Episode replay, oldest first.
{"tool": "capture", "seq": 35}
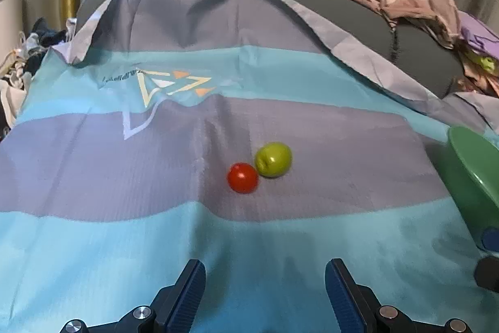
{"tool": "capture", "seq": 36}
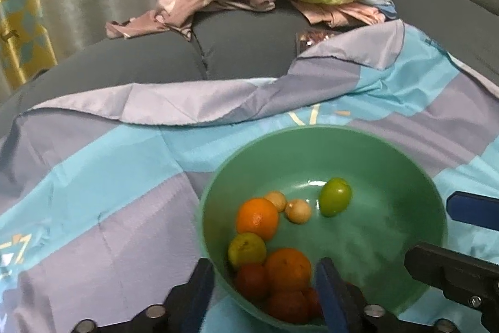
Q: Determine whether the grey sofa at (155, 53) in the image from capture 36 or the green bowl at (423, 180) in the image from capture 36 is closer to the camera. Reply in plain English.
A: In the comparison between the grey sofa at (155, 53) in the image from capture 36 and the green bowl at (423, 180) in the image from capture 36, the closer to the camera is the green bowl.
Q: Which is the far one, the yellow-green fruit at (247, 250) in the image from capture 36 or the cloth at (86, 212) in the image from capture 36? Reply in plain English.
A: Between the cloth at (86, 212) in the image from capture 36 and the yellow-green fruit at (247, 250) in the image from capture 36, the one that lies farther from the camera is the cloth.
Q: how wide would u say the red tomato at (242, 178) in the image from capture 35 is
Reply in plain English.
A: The physical width of the red tomato at (242, 178) in the image from capture 35 comes out to 2.9 cm.
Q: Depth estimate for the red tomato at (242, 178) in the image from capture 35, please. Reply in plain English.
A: From the lens, the red tomato at (242, 178) in the image from capture 35 is about 21.8 cm away.
